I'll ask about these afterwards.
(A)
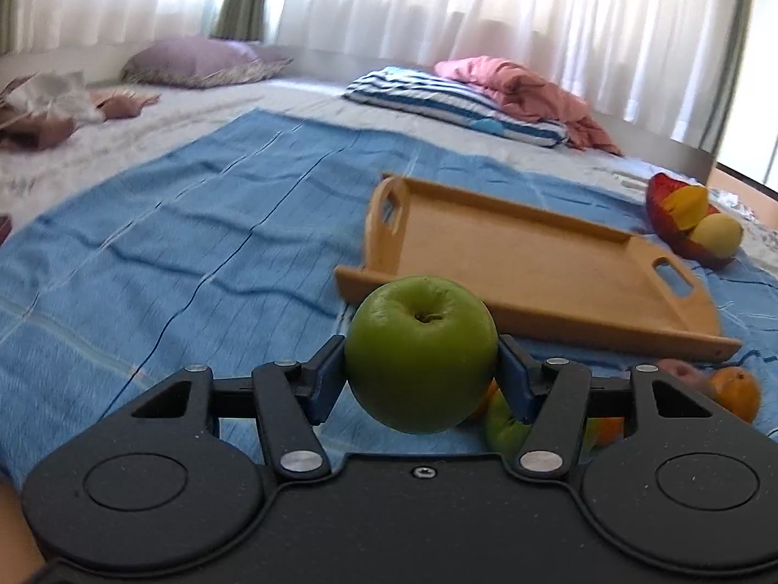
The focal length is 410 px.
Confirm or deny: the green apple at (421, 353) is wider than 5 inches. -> no
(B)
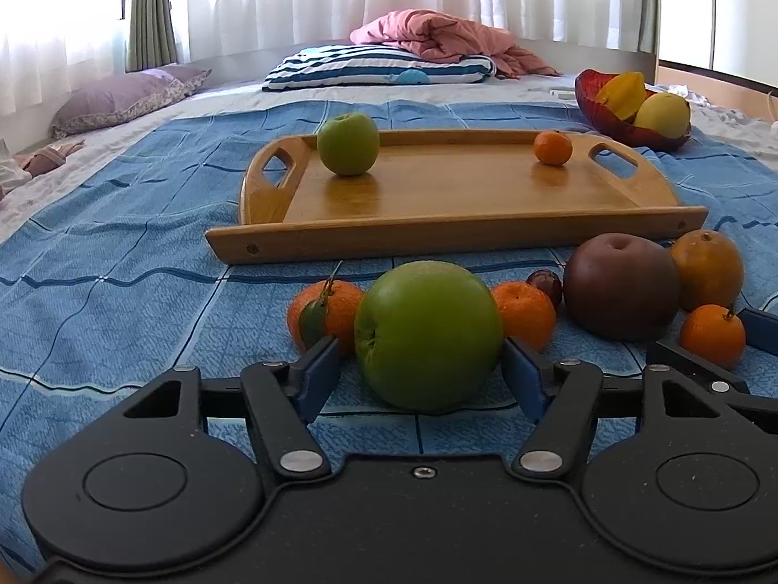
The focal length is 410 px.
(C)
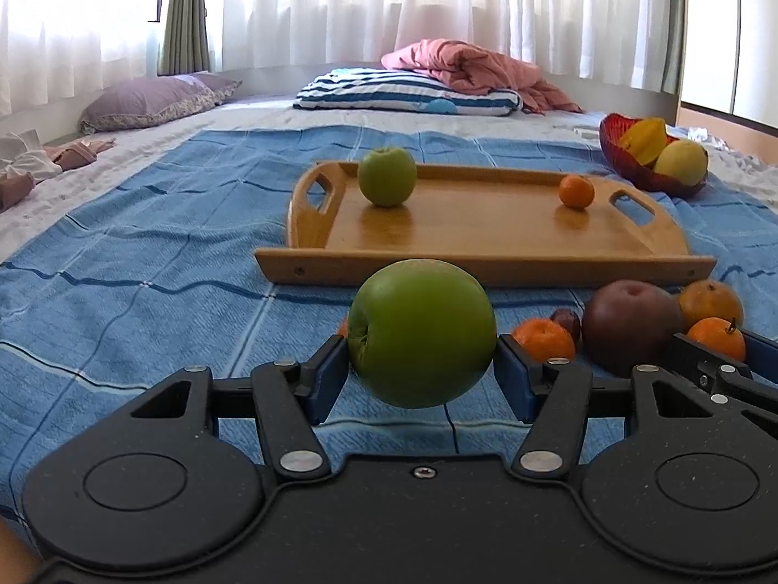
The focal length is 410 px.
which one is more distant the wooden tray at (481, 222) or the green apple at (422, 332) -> the wooden tray
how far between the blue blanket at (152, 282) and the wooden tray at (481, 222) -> roughly 11.5 inches
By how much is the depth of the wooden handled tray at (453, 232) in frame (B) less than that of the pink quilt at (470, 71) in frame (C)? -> 36.3 inches
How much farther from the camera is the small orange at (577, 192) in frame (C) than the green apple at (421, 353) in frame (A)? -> 12.1 inches
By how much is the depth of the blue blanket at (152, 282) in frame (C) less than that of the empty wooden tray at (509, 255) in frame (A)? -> 5.8 inches
